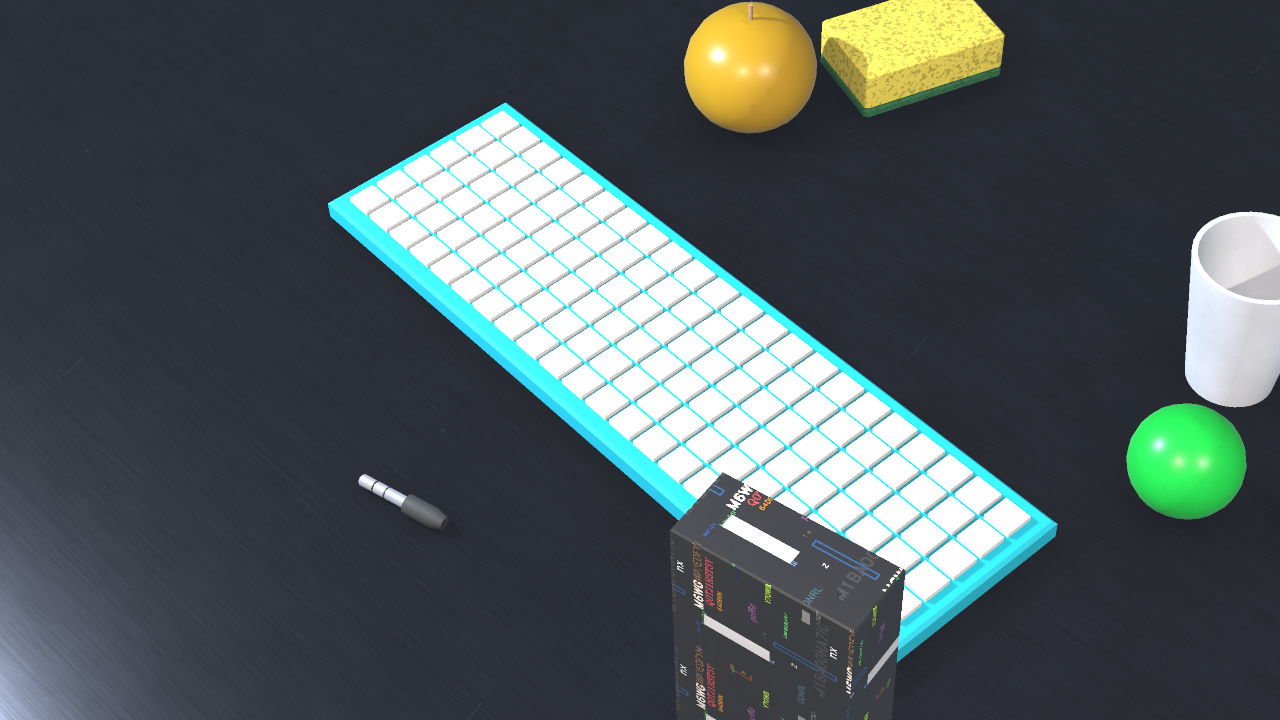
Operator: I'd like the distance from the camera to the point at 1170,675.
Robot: 973 mm
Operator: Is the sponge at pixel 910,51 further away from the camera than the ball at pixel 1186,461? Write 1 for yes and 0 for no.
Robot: 1
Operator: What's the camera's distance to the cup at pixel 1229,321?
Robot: 1032 mm
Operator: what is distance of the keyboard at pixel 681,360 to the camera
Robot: 1100 mm
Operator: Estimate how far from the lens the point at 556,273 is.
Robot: 1143 mm
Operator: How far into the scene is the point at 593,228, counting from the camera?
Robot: 1167 mm
